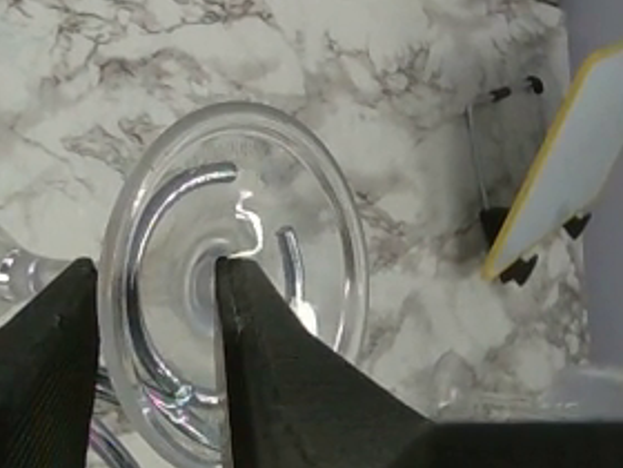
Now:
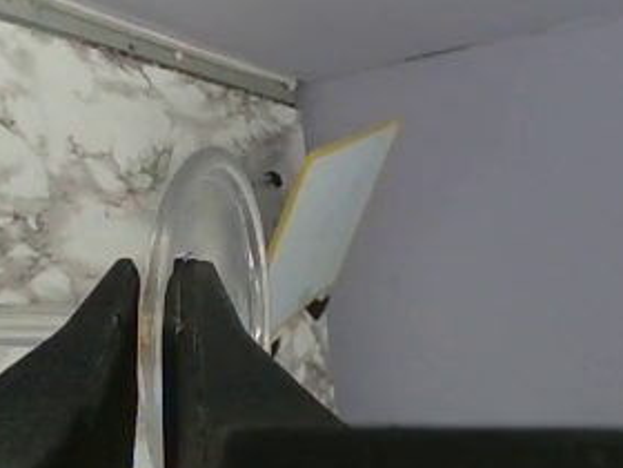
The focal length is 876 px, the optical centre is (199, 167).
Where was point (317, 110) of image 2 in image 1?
[583, 11]
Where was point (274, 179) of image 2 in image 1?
[535, 85]
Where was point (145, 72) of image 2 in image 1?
out of view
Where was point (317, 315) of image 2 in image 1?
[574, 233]
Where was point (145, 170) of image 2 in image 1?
[401, 70]
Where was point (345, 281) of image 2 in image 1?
[608, 200]
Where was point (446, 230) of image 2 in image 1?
out of view
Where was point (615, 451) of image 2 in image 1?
on the gripper
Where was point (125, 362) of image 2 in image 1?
on the gripper
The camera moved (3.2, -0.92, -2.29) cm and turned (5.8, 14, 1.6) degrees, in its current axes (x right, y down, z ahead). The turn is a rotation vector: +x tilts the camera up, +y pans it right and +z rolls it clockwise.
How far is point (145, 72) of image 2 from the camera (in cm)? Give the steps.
Same point in image 1: out of view, so can't triangulate
Depth ~ 78.1 cm
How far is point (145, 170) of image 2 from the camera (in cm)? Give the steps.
Same point in image 1: (401, 70)
Lens distortion: small
With the camera's turn undone = (401, 70) rotated by (-5.8, -14, -1.6) degrees = (181, 158)
Disparity in x = 181 - 145 = 36 px
Pixels from centre = 181 - 199 = -18 px
Depth = (focal length * move right - pixels from centre * move ahead) / disparity = (876 * 3.2 - (-18) * (-2.29)) / 36 = (2803.2 - 41.22) / 36 = 2761.98 / 36 = 76.7 cm
